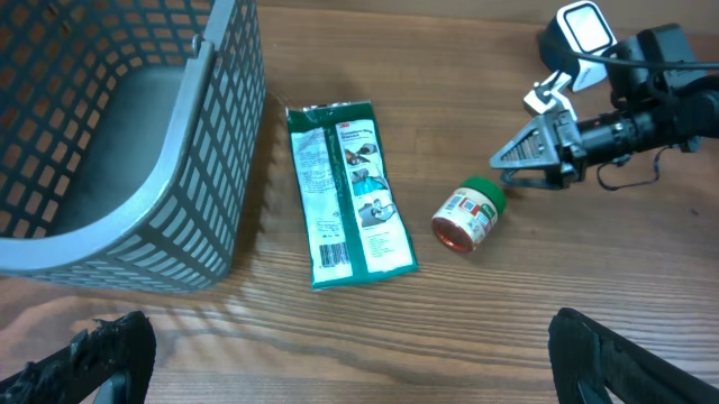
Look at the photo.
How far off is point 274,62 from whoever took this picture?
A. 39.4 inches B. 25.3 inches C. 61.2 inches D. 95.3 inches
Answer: B
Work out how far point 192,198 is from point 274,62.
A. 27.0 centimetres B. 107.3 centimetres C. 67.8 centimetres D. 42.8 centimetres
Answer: D
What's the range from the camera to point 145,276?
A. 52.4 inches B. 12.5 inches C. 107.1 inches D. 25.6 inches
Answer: B
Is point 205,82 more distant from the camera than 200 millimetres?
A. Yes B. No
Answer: A
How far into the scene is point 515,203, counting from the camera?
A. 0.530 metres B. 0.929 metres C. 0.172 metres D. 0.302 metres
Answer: A
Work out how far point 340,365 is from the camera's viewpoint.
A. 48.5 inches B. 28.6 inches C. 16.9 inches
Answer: C
